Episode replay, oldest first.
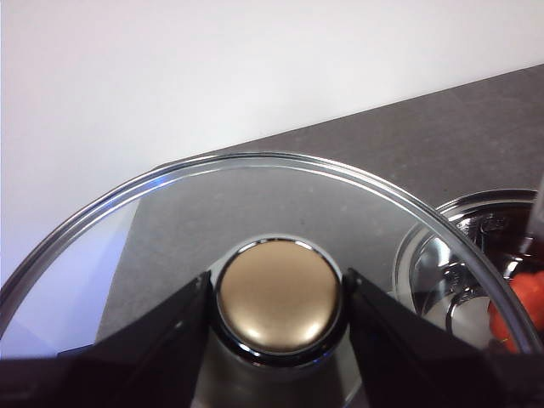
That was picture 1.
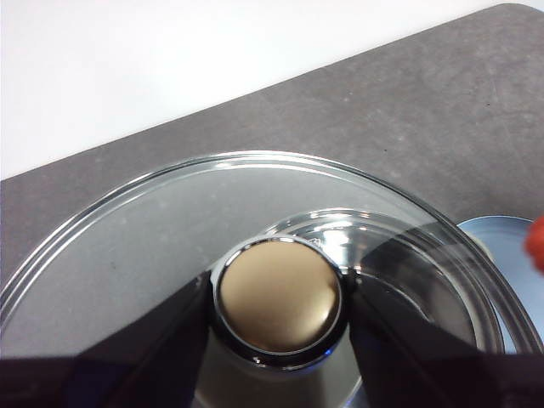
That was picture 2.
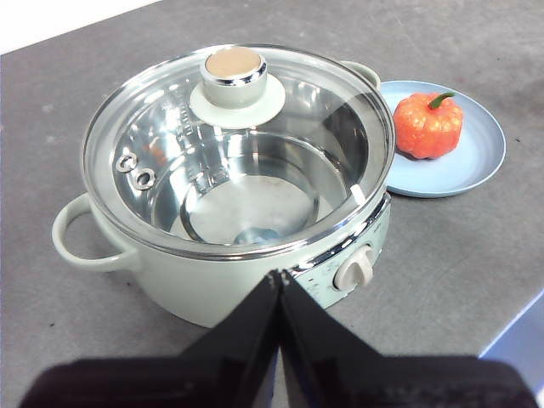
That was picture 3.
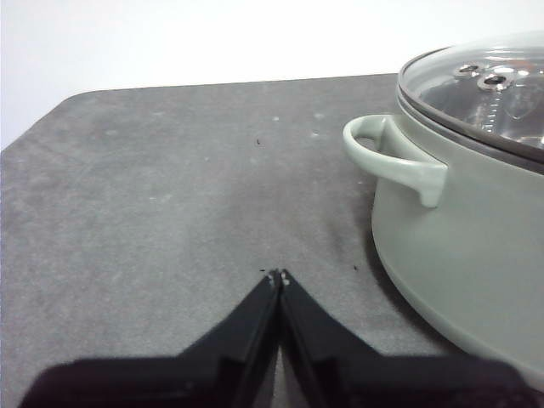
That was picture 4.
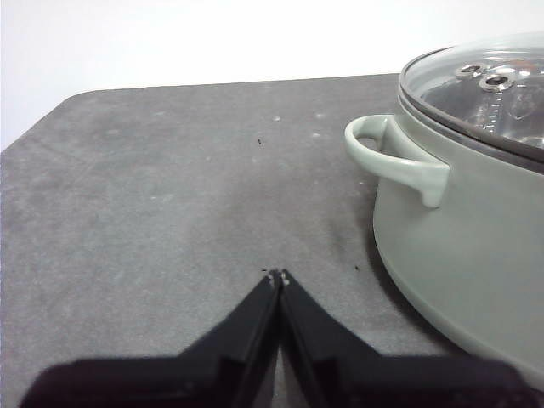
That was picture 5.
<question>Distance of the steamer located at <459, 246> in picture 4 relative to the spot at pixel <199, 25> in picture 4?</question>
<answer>64.6 cm</answer>
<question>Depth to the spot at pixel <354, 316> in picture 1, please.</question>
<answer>11.4 cm</answer>
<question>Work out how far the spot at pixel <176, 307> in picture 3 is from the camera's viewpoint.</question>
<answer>30.2 cm</answer>
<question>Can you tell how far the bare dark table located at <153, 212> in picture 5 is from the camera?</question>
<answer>37.9 cm</answer>
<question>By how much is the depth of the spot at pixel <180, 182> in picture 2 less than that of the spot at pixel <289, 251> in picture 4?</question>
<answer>12.9 cm</answer>
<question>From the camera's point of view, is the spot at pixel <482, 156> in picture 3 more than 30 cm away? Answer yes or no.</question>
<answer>yes</answer>
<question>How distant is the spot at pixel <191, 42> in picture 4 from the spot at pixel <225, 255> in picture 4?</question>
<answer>52.4 cm</answer>
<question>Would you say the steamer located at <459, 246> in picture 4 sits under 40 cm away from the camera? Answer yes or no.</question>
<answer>yes</answer>
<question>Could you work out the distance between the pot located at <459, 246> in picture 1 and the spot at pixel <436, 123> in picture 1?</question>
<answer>65.4 cm</answer>
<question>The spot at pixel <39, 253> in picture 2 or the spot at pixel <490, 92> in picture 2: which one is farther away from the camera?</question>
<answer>the spot at pixel <490, 92> in picture 2</answer>
